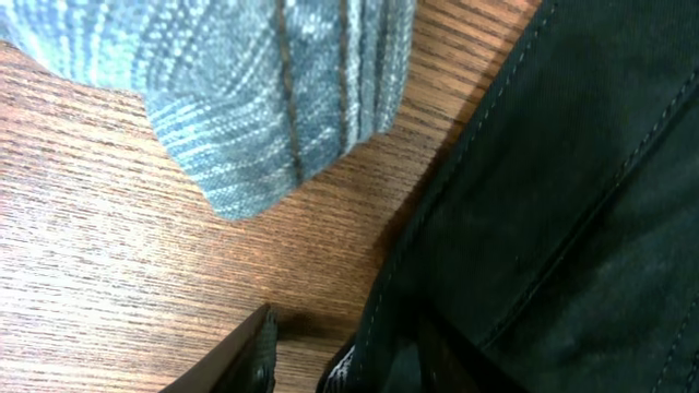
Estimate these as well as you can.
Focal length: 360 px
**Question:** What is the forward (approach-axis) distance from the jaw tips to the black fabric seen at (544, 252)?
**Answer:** 1.2 centimetres

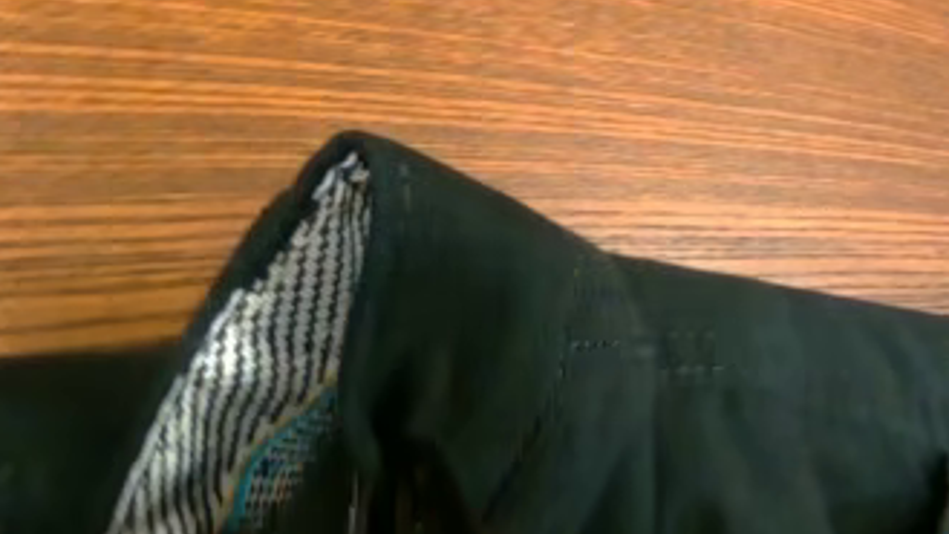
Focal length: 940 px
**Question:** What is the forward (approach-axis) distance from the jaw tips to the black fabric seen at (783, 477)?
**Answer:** 7.6 centimetres

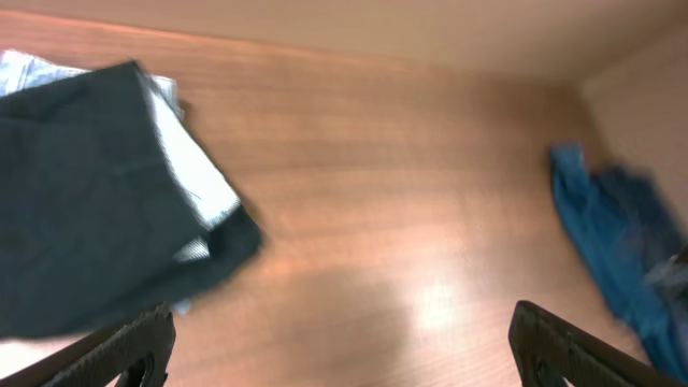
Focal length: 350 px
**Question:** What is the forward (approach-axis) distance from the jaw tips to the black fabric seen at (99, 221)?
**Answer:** 18.4 centimetres

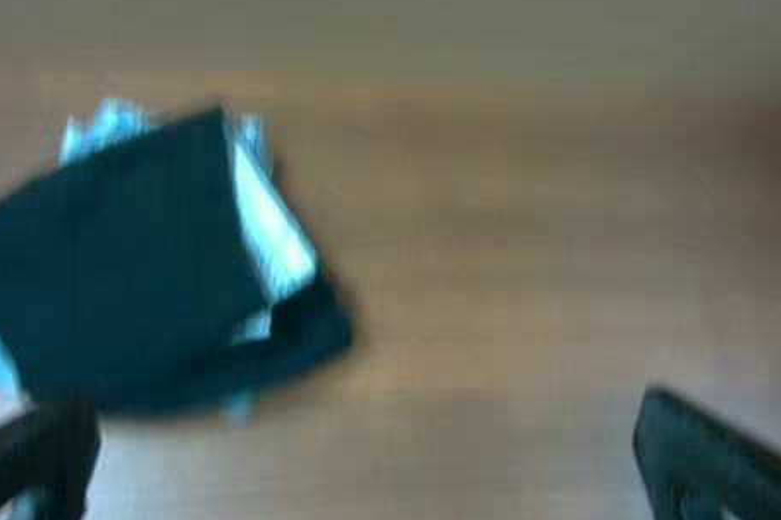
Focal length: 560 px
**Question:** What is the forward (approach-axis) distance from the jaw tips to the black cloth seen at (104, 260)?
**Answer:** 28.5 centimetres

